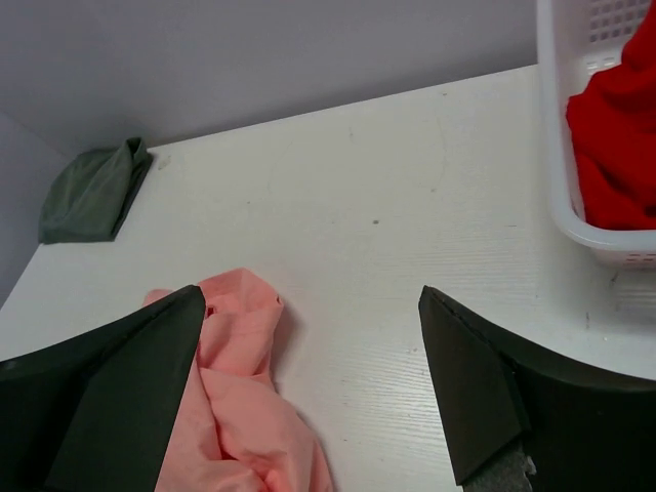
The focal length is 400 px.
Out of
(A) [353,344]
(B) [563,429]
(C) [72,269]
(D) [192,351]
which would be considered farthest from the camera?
(C) [72,269]

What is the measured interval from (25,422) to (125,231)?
690 millimetres

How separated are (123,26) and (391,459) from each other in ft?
2.12

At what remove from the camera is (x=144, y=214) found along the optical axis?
0.68m

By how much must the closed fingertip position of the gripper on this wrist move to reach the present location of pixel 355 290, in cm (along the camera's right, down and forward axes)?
(3.5, 2.4, 27.9)

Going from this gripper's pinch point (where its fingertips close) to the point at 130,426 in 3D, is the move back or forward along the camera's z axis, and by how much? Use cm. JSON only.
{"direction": "back", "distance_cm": 5.4}

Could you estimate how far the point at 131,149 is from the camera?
734 millimetres

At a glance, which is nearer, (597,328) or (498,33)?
(597,328)

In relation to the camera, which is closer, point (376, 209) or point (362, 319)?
point (362, 319)

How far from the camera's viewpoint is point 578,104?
0.33m

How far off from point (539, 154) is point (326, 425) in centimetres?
34.7

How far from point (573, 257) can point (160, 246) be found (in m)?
0.54

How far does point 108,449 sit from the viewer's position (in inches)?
3.36

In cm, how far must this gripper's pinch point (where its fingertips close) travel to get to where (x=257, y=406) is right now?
23.4

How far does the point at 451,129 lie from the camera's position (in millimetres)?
485

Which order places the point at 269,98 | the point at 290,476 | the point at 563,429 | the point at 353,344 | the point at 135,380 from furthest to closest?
the point at 269,98
the point at 353,344
the point at 290,476
the point at 135,380
the point at 563,429

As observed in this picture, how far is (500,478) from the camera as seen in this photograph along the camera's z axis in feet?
0.27

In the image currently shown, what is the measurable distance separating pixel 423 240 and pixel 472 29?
27.0cm

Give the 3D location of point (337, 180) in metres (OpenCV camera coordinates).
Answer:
(0.012, -0.093, 0.523)

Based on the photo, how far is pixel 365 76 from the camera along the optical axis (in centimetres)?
56.2

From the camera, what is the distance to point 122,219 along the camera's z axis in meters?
0.70

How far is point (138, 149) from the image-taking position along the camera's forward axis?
728 mm

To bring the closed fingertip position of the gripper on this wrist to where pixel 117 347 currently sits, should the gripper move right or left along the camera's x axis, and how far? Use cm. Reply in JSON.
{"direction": "left", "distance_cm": 4.1}

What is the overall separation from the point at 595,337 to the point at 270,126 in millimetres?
532

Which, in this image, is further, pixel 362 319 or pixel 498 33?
pixel 498 33

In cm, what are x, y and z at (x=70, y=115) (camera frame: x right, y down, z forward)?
(-49.3, -26.1, 75.8)

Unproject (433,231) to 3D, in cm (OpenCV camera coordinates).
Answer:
(11.1, -2.2, 42.4)
